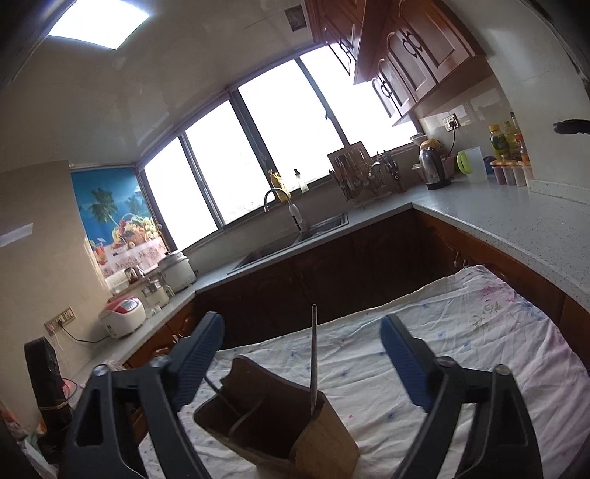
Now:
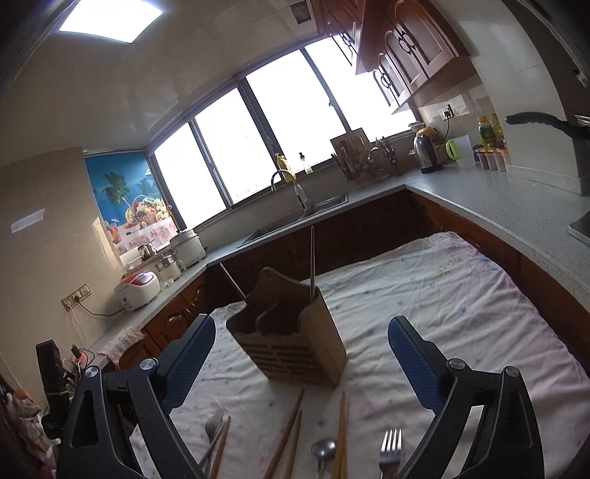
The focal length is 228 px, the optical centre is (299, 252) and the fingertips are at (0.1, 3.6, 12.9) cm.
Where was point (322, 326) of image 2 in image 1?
[327, 439]
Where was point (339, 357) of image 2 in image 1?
[349, 461]
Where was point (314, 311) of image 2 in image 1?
[316, 430]
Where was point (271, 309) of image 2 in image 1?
[253, 411]
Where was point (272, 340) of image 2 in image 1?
[255, 454]
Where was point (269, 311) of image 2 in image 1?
[250, 415]
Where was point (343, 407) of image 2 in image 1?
out of view
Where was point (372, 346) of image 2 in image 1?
[393, 438]
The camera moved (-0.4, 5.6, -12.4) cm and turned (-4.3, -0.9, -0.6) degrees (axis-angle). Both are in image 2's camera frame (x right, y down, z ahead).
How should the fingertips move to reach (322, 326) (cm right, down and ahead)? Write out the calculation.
Same point in image 1: (327, 439)
Lens distortion: too large to triangulate
Depth ≈ 27.6 cm
Right of the camera ≈ 2.9 cm
Down from the camera ≈ 9.4 cm
From the fingertips = (right, down, depth) - fingertips = (2.9, 9.4, 27.6) - (0.1, 3.6, 12.9) = (2.8, 5.8, 14.7) cm
If I closed now, would that point be between the fingertips? no
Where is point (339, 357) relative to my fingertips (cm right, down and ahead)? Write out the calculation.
Same point in image 1: (349, 461)
Lens distortion: too large to triangulate
Depth ≈ 29.7 cm
Right of the camera ≈ 5.8 cm
Down from the camera ≈ 15.1 cm
From the fingertips = (right, down, depth) - fingertips = (5.8, 15.1, 29.7) - (0.1, 3.6, 12.9) = (5.7, 11.5, 16.8) cm
If I closed now, would that point be between the fingertips? no
